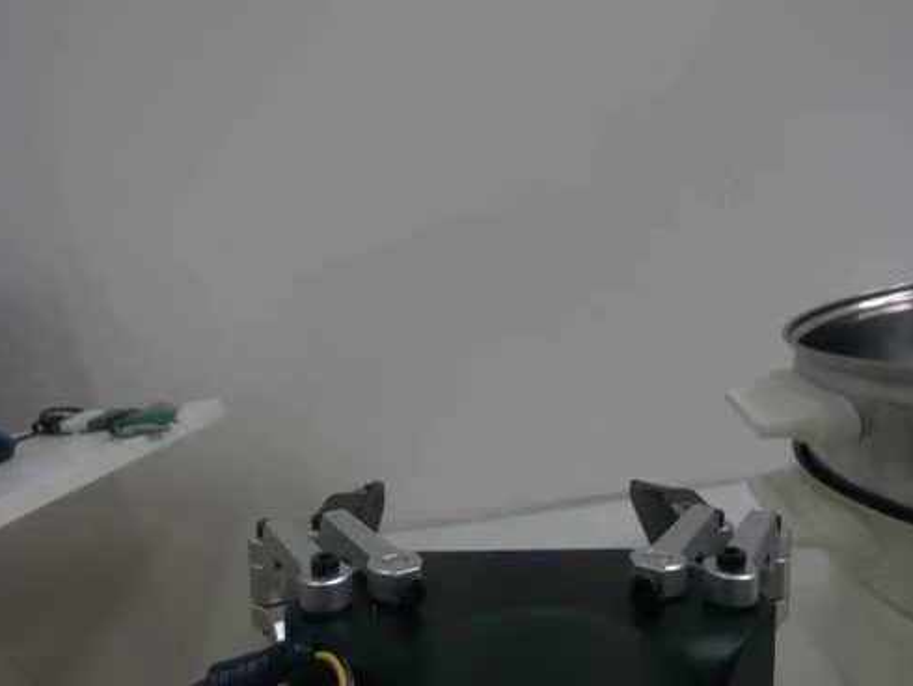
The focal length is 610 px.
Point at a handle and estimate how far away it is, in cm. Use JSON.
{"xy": [789, 409], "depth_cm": 31.0}
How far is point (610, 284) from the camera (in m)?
0.672
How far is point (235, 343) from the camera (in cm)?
73.1
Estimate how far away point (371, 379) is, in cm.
72.0
